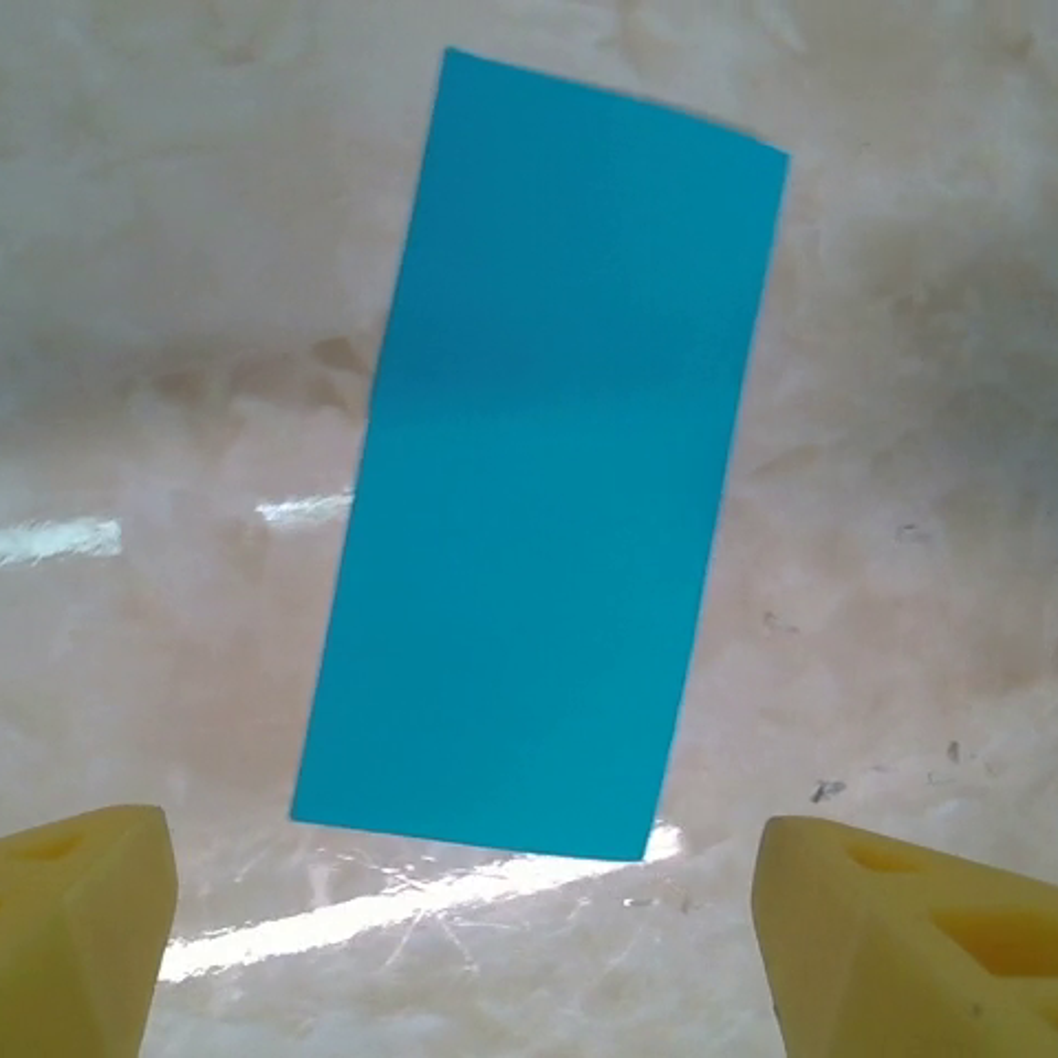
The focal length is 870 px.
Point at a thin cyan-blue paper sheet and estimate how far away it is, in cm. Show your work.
Position in the image: (589, 243)
Endpoints: (468, 843), (616, 94)
Size in the image = √((616 − 468)² + (843 − 94)²) = 763 px
Real size ≈ 19.5 cm
Distance from the camera = focal length × real size ÷ size in the image = 870 × 19.5 ÷ 763 = 22.2 cm
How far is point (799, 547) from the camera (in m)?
0.245
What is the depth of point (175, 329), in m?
0.191
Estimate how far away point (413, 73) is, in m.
0.205
